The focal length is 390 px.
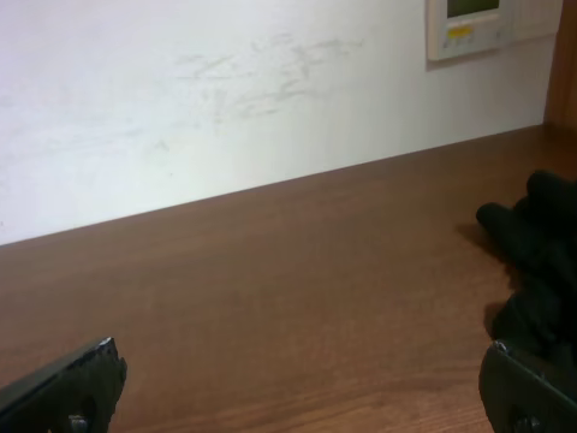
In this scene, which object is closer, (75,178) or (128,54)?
(128,54)

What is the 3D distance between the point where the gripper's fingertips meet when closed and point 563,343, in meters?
0.256

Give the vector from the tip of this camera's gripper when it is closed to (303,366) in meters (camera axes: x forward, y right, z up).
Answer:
(0.214, 0.009, -0.084)

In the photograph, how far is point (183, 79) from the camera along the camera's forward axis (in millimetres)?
546

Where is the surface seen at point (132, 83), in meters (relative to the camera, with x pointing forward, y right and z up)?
(0.538, -0.213, 0.182)

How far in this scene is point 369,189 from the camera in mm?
561

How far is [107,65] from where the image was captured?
524 millimetres

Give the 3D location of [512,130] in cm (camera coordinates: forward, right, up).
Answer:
(66.6, 39.3, 15.0)

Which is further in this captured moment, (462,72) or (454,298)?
(462,72)

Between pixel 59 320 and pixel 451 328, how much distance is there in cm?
38.9

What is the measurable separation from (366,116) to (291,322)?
383 millimetres

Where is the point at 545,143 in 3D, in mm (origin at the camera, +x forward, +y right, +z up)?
(598, 406, 115)

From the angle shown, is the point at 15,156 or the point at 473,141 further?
the point at 473,141

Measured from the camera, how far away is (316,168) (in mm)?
640

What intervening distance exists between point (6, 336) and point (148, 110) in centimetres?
32.5

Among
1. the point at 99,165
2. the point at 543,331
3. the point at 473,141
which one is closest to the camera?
the point at 543,331

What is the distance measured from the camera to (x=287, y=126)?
0.600 metres

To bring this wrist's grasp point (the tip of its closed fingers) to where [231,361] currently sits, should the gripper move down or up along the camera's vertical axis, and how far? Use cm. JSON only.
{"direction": "down", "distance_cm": 8.6}

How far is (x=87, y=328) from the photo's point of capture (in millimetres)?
397

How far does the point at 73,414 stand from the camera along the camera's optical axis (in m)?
0.078

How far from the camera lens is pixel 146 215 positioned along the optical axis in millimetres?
613

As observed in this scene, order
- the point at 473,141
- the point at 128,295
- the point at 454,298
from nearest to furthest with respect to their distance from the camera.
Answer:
the point at 454,298
the point at 128,295
the point at 473,141

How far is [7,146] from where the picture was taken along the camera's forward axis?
1.799ft

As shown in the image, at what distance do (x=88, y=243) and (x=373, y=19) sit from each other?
1.700 ft

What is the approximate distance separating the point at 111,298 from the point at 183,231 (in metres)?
0.141

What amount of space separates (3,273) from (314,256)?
423 millimetres

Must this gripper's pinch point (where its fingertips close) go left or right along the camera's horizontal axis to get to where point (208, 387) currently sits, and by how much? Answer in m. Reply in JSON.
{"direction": "left", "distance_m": 0.065}
